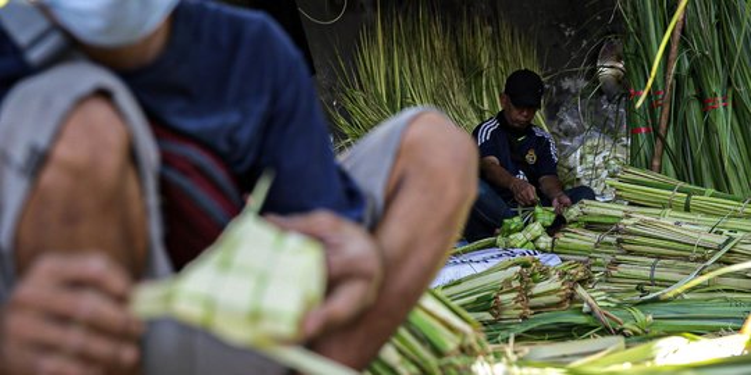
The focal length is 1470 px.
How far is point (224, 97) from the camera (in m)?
1.46
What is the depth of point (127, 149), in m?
1.31
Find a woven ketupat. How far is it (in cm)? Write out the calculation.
Position in the image: (244, 285)
Endpoints: (135, 307), (324, 267)
Size in pixels = √((324 - 135)² + (307 - 267)²) = 193 px
Actual size ≈ 16.0 cm
Distance = focal length · actual size / size in pixels = 1470 · 16.0 / 193 = 121.9 cm
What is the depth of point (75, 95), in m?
1.31
